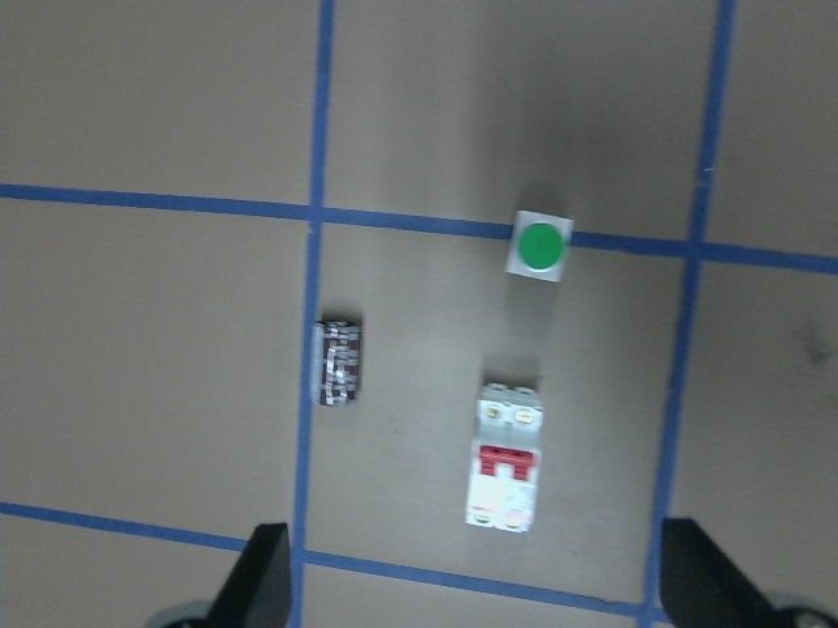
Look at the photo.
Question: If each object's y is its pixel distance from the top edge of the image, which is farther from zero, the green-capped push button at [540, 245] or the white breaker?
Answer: the white breaker

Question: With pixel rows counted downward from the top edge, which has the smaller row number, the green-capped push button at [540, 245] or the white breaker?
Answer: the green-capped push button

